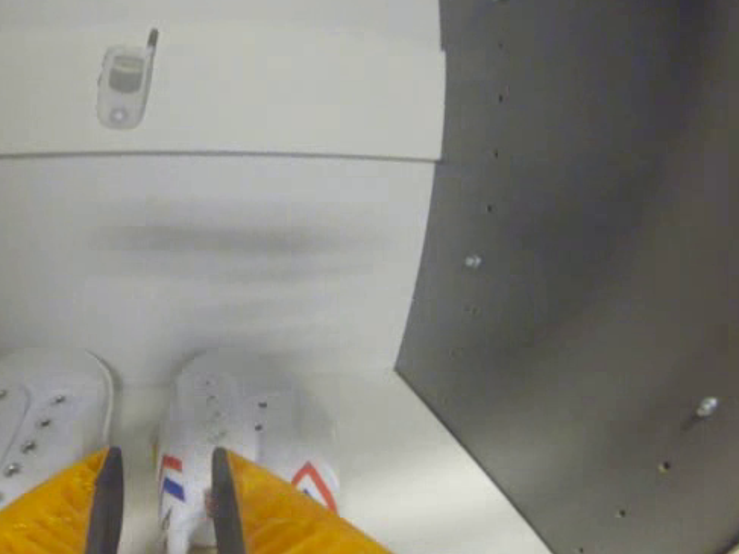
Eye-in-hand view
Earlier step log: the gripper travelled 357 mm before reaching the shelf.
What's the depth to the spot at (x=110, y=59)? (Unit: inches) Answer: 7.3
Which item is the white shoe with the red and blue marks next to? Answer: It is next to another white shoe, which is on its left.
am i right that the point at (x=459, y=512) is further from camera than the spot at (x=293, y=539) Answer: yep
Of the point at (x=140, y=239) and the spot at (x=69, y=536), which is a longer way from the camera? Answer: point at (x=140, y=239)
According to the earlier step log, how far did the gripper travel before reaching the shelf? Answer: 357 mm
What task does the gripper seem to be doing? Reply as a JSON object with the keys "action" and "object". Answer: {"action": "picking up or placing", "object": "white shoe"}
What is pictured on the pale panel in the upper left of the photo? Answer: a mobile phone with an antenna
